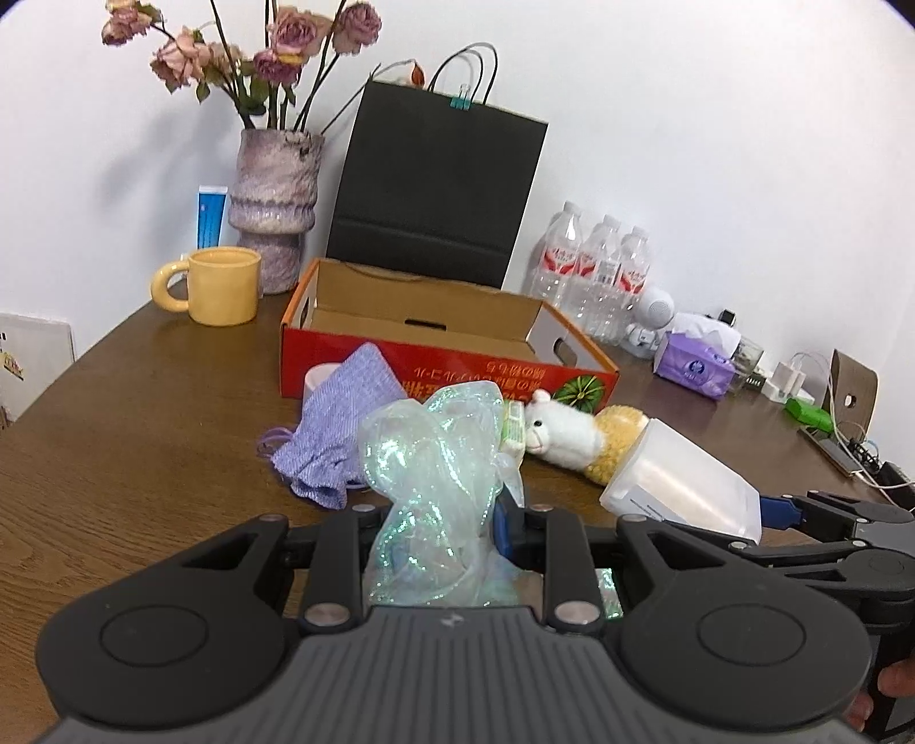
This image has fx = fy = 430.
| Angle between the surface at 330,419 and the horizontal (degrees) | 33 degrees |
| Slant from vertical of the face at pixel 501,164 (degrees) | 1 degree |
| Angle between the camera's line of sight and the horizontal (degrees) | 25 degrees |
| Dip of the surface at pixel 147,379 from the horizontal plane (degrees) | 0 degrees |
